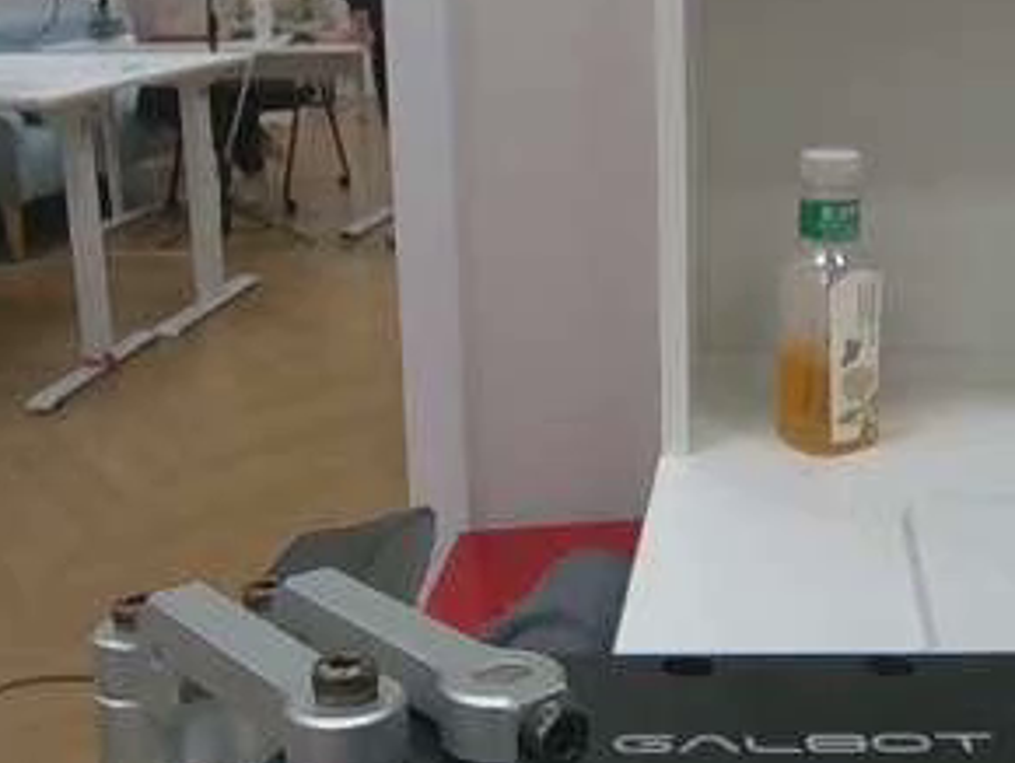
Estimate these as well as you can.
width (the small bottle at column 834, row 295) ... 0.065 meters.
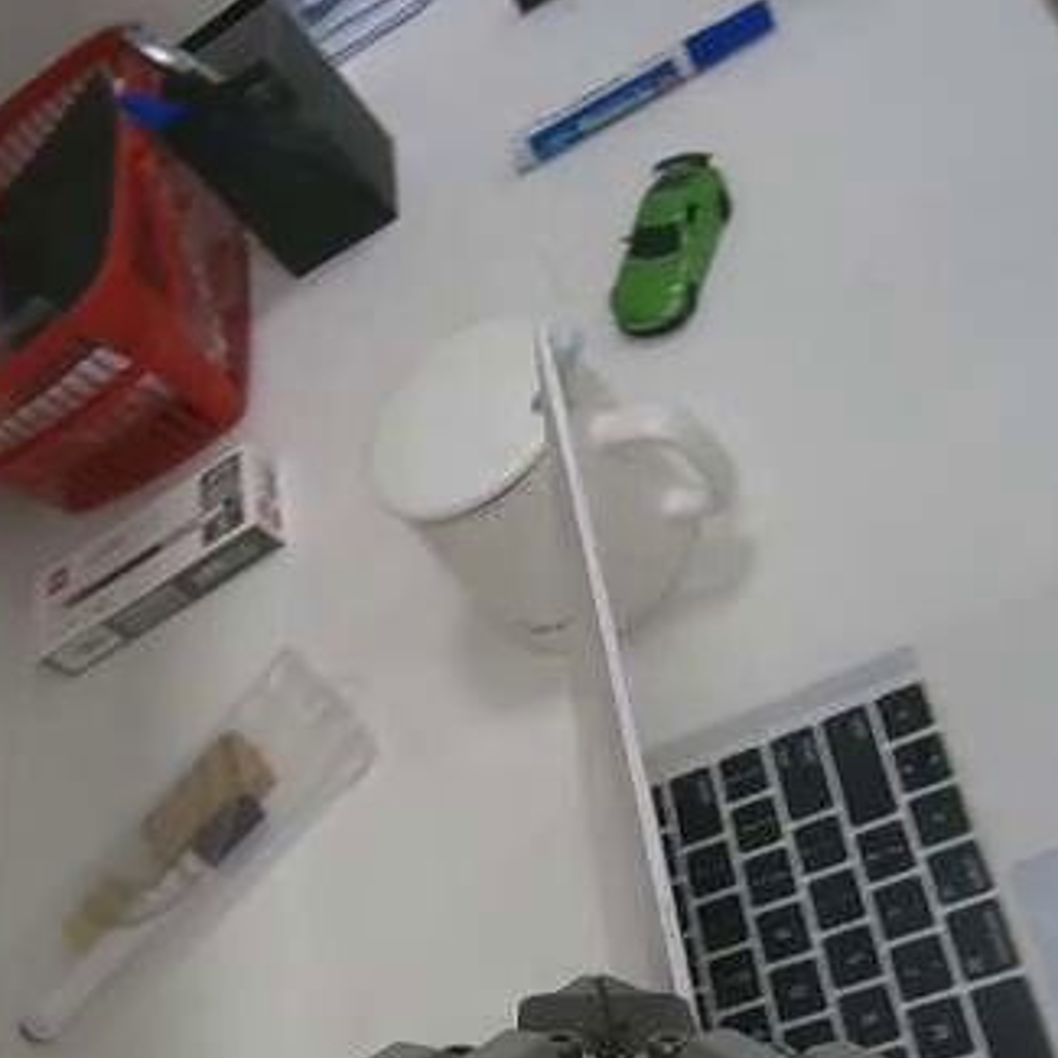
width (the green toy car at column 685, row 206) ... 0.037 meters.
